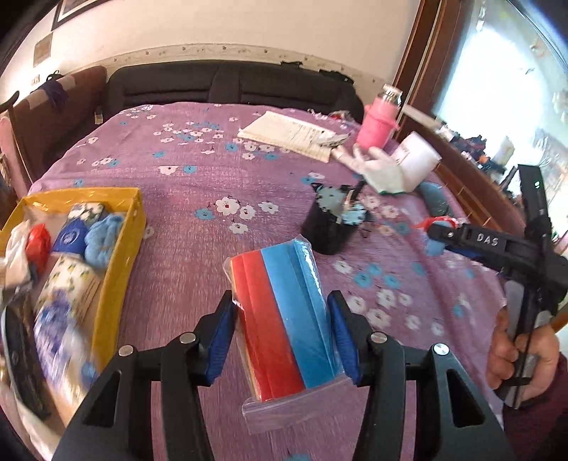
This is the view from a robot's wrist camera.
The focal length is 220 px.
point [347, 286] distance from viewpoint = 21.6 cm
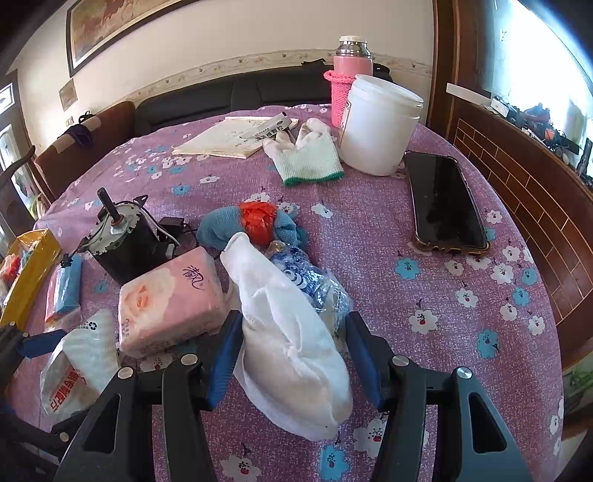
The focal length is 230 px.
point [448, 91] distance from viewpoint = 71.1 cm
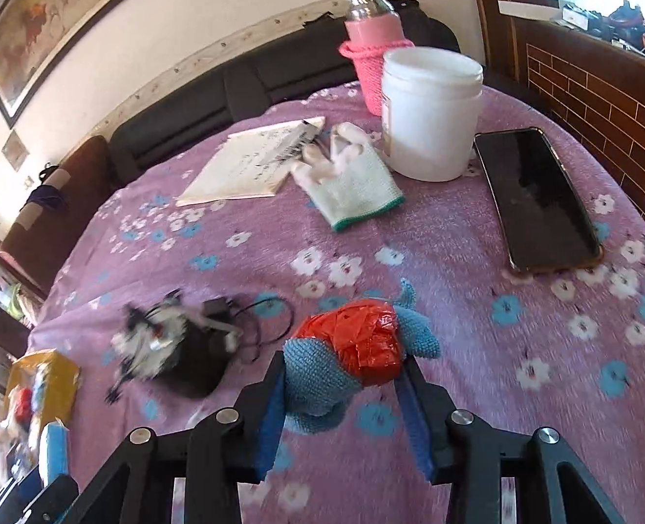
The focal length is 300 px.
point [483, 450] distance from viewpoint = 5.5 cm
